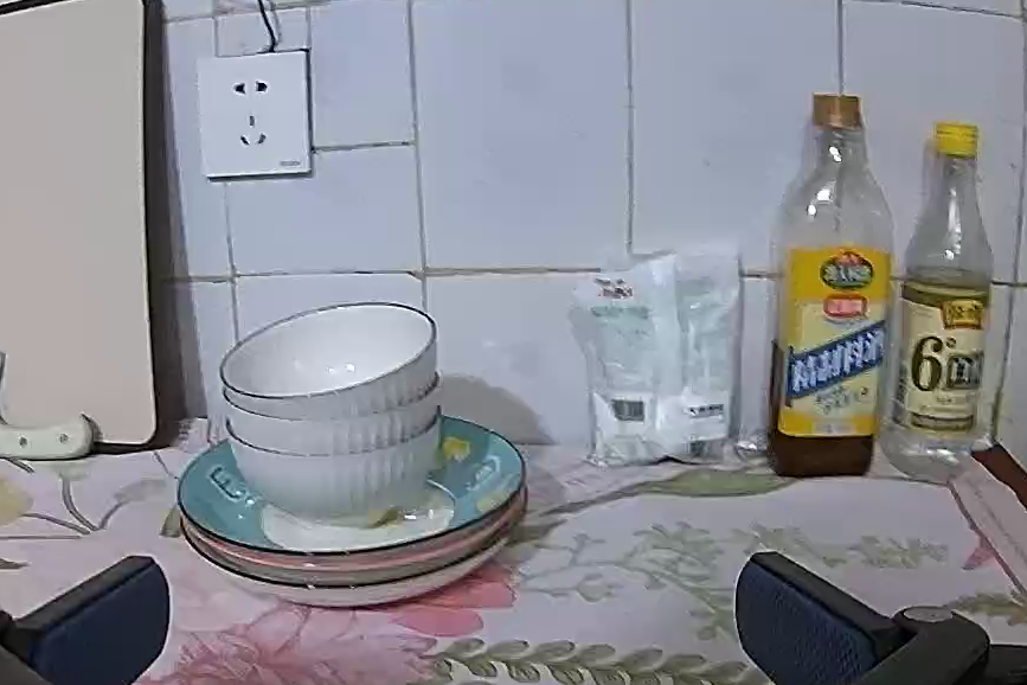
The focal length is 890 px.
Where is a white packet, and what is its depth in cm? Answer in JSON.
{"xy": [624, 315], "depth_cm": 59.3}
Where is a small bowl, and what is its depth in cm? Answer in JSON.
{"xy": [354, 486], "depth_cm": 45.0}
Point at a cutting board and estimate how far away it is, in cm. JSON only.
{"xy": [25, 111], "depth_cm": 62.5}
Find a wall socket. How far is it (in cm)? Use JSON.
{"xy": [256, 101], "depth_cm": 61.9}
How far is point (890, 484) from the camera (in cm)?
55.2
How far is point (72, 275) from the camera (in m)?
0.641
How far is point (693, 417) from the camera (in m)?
0.589
